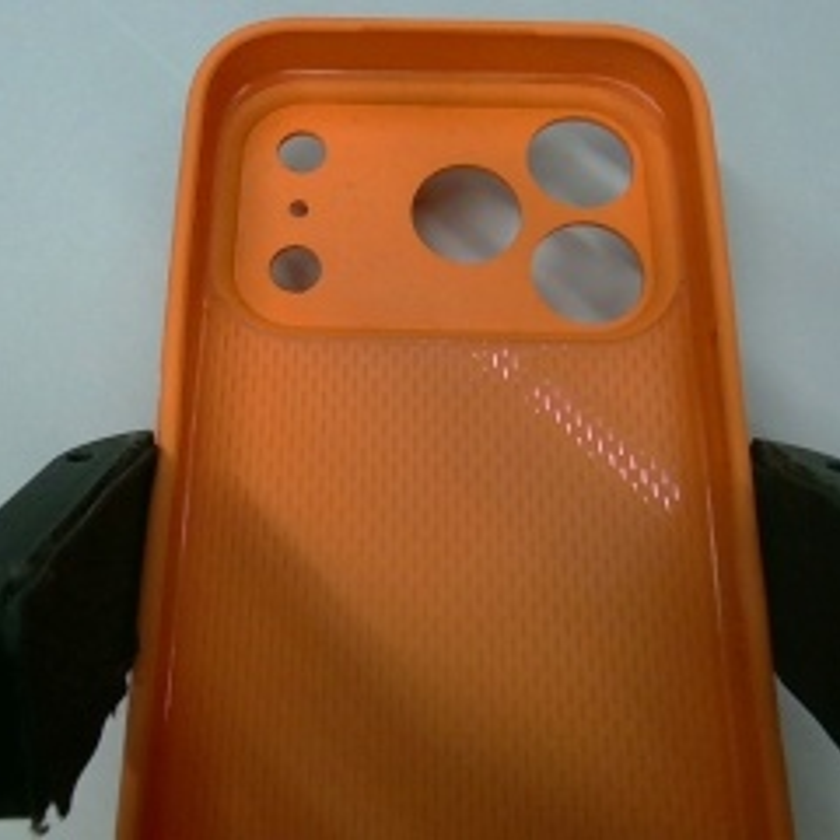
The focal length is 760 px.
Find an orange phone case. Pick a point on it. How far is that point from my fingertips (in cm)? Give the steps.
Where the fingertips would meet: at (430, 464), depth ≈ 11.2 cm
Orange phone case: at (456, 624), depth ≈ 8.6 cm
Forward = object depth - fingertip depth = 8.6 - 11.2 = -2.6 cm
Right of the fingertips ≈ 0.1 cm
Down from the fingertips ≈ 1.7 cm
Total distance = √(forward² + right² + down²) = √((-2.6)² + 0.1² + 1.7²) = 3.1 cm
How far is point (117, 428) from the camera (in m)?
0.126
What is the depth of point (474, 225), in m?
0.114
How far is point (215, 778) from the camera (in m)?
0.081
